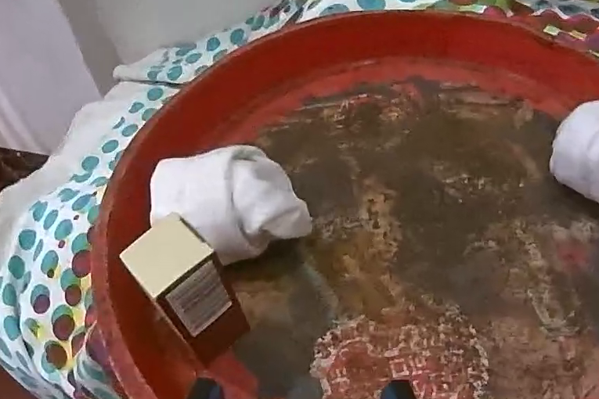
**If a pan meant to centre the small tan box at (175, 267) went the right way but far too far, which edge of the view would the small tan box at (175, 267) drift toward, right or left?**
Right

**Would pulling the small tan box at (175, 267) to the right bring it closer to the centre of the photo?**
Yes

